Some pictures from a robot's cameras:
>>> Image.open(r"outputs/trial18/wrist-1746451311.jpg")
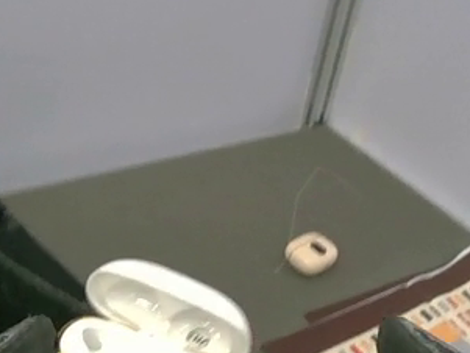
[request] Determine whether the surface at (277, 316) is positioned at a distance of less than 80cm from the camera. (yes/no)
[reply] Yes.
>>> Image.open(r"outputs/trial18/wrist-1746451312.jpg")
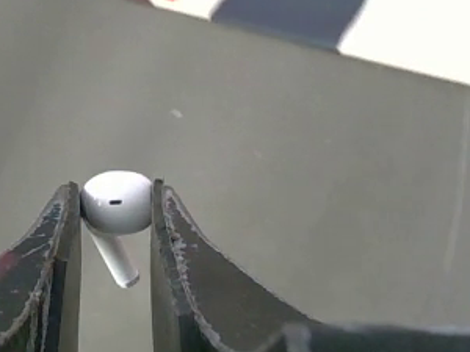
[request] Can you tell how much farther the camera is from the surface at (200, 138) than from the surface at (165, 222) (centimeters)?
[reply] Roughly 25.7cm.
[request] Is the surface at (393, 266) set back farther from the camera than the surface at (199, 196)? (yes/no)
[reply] No.
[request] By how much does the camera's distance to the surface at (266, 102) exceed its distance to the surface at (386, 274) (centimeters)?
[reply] Roughly 5.1cm.
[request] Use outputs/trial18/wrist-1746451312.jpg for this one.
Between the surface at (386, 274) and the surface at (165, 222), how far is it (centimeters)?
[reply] Roughly 21.6cm.
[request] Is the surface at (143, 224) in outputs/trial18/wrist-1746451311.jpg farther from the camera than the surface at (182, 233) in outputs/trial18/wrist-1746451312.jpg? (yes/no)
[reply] Yes.
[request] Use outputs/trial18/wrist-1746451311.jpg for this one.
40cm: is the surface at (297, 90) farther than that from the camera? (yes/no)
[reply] Yes.
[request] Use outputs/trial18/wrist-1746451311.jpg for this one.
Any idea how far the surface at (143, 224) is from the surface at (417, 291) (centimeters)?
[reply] Roughly 30.2cm.
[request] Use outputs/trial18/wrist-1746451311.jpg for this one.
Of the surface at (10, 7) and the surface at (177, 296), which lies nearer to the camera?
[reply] The surface at (177, 296).
